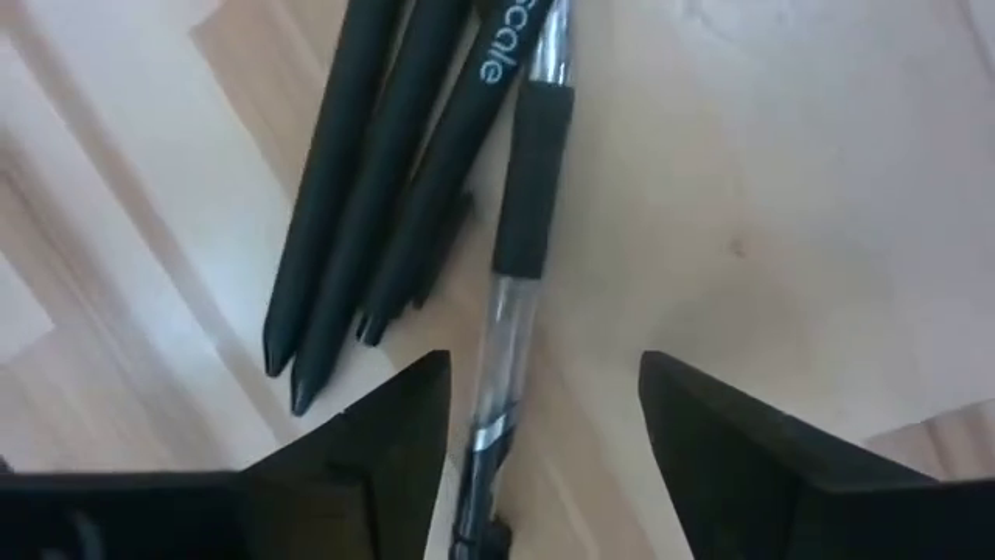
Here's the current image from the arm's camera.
[request] Would you say the end effector should go up or down, in its camera view, to point directly at the slim black pen at (544, 109)? Answer in a sentence.
[reply] To point straight at the slim black pen at (544, 109), the robot's hand shifts in its camera picture up.
[request] How far away from the viewer does the slim black pen at (544, 109) sit (millimetres)? Answer in a sentence.
[reply] The camera is separated from the slim black pen at (544, 109) by 99 mm.
